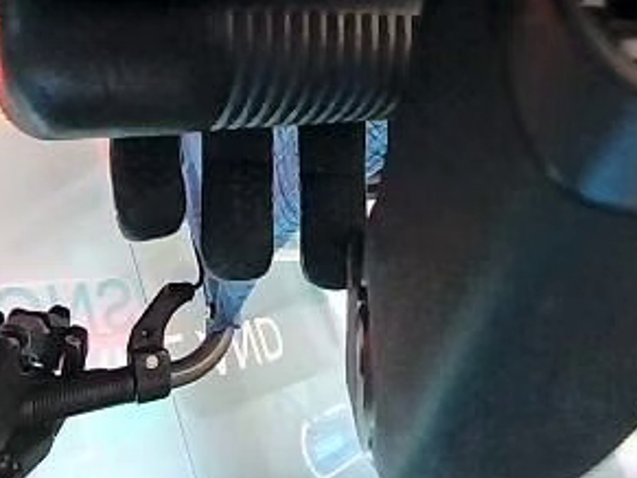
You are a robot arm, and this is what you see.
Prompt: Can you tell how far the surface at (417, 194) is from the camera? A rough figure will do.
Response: 7cm

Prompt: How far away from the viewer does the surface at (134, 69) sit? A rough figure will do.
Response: 6cm

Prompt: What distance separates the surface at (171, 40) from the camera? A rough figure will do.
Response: 6cm

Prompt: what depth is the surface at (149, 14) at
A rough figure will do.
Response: 6cm

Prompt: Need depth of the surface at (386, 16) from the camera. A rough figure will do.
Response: 7cm

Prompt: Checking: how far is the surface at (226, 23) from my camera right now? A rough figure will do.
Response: 7cm

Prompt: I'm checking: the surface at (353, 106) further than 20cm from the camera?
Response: no

